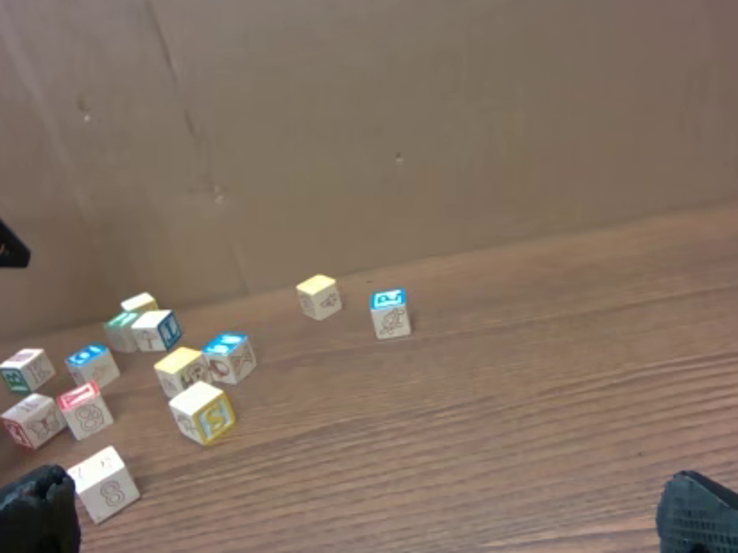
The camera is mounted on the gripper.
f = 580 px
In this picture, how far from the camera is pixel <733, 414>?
approximately 32.8 cm
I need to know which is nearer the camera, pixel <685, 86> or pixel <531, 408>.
pixel <531, 408>
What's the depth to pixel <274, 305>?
approximately 60.5 cm
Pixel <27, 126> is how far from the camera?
approximately 57.9 cm
